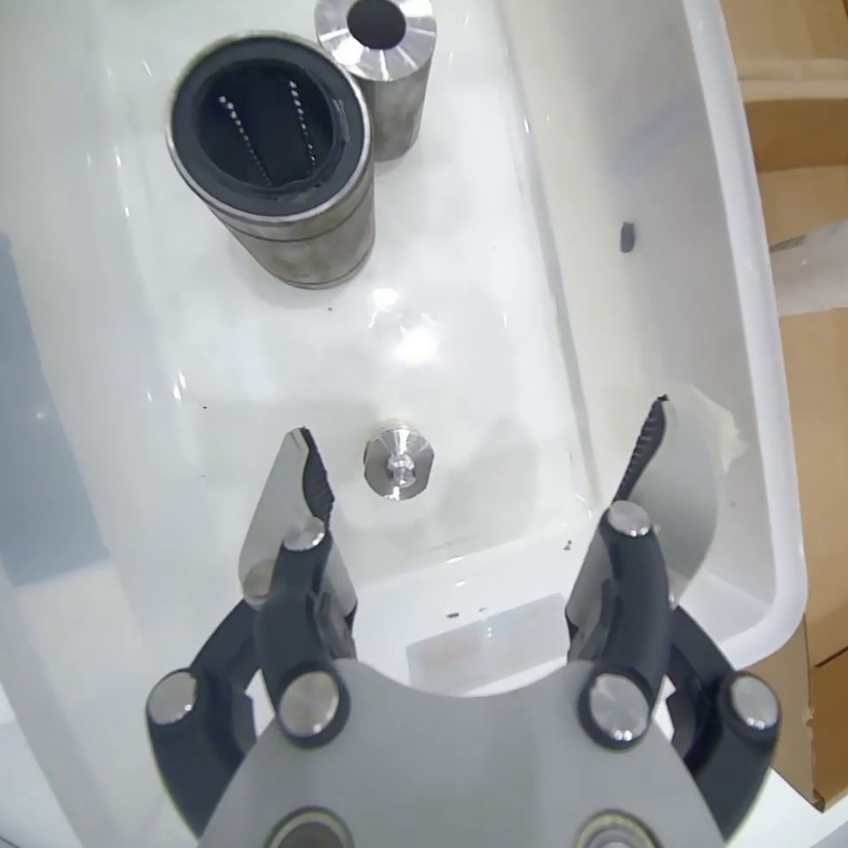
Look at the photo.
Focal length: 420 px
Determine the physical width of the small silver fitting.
2.9 cm.
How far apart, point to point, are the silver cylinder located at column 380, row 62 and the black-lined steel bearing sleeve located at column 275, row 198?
6.2 cm.
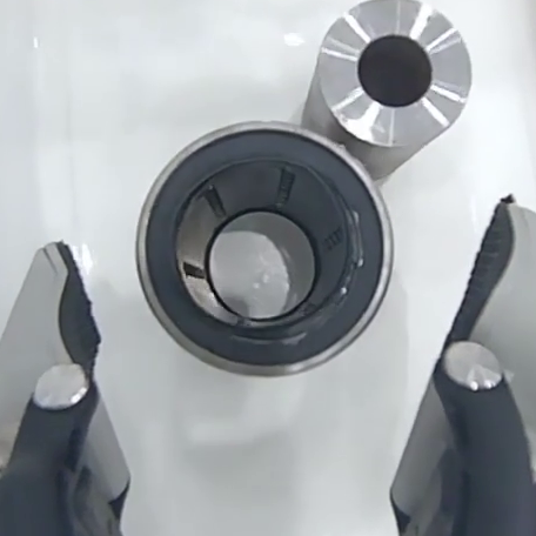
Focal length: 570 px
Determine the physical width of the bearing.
5.0 cm.
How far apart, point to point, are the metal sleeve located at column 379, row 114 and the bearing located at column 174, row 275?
6.2 cm.
